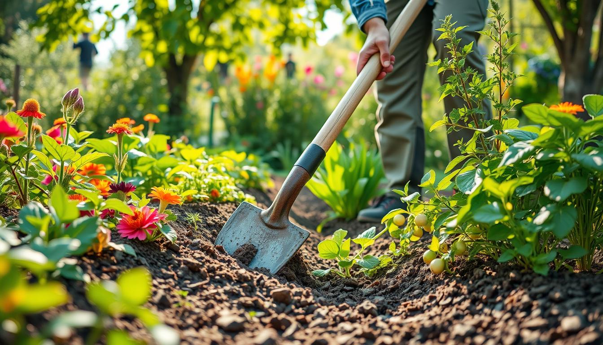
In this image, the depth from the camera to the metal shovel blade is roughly 210 cm.
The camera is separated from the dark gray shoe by 261 cm.
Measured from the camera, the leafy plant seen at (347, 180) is 288 cm away.
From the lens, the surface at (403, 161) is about 265 cm away.
